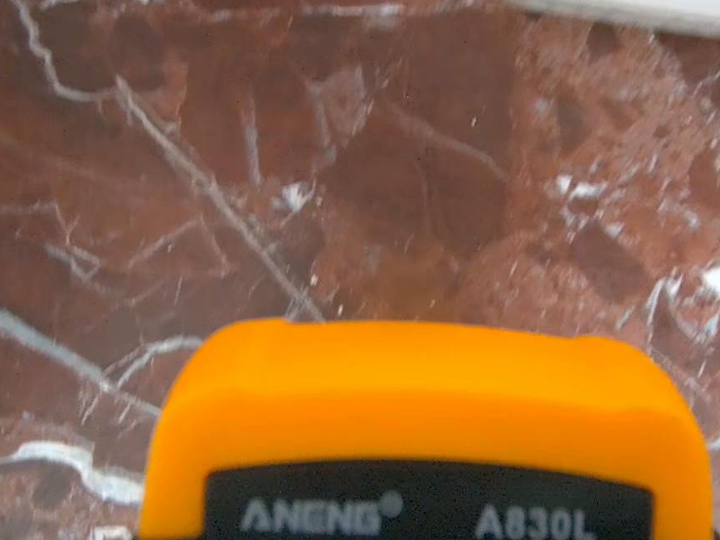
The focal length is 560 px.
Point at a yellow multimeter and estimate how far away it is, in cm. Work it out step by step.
Position in the image: (424, 516)
Edge pixels: (142, 507), (711, 517)
Size in pixels = sqrt((711 - 142)^2 + (517 - 507)^2) = 569 px
Real size: about 6.5 cm
Distance = focal length * real size / size in pixels = 560 * 6.5 / 569 = 6.4 cm
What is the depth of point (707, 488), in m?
0.066
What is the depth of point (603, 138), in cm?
22.1
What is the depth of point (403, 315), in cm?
22.0
